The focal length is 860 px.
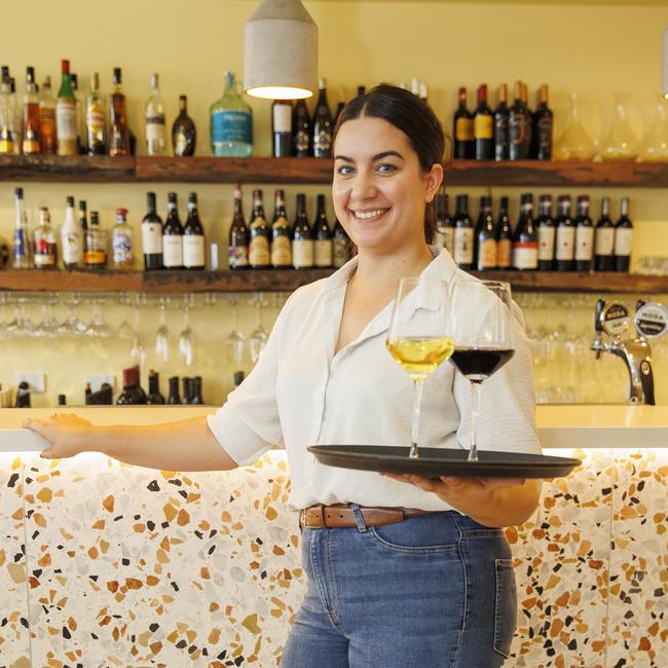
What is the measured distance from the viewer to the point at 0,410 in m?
2.08

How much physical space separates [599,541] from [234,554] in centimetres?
80

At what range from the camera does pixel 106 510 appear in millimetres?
1839

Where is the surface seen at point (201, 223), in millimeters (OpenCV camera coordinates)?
(-548, -458, 3582)

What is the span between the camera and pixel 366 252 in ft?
4.56

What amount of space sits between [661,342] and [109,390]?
7.68 feet

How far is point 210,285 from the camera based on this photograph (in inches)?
132

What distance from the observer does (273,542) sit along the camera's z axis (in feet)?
6.11

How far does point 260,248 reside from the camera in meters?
3.41

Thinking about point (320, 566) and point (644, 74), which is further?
point (644, 74)

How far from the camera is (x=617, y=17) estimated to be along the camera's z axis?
3.67m

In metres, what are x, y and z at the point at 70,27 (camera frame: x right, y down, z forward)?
(-1.07, -1.25, 3.51)

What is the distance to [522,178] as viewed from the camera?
3.45m

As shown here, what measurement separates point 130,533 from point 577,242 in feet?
7.78

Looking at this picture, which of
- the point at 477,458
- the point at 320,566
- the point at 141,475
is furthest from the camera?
the point at 141,475

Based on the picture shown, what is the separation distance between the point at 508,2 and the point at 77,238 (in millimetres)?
2028

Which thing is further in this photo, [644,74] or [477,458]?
[644,74]

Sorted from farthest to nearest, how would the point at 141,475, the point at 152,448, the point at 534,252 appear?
1. the point at 534,252
2. the point at 141,475
3. the point at 152,448

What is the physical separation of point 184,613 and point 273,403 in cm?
64

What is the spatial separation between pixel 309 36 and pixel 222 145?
144 centimetres

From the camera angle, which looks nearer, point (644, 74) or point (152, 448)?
point (152, 448)

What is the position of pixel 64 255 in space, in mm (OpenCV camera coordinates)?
(-1078, -314, 3449)

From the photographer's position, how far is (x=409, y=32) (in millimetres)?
3594
